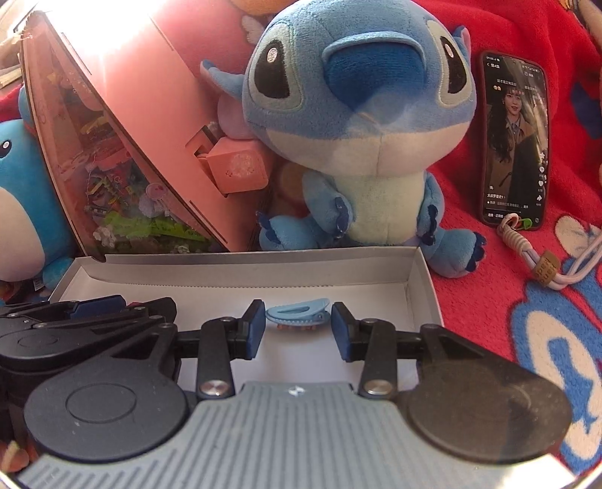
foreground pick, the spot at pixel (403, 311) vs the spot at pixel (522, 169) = spot at pixel (403, 311)
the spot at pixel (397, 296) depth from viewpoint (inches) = 6.8
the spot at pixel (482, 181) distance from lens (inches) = 8.1
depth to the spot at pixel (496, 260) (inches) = 7.1
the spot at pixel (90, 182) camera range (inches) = 7.3
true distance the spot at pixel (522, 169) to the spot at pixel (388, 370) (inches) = 9.5
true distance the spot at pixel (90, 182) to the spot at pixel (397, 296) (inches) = 10.1
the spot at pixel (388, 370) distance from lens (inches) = 2.5
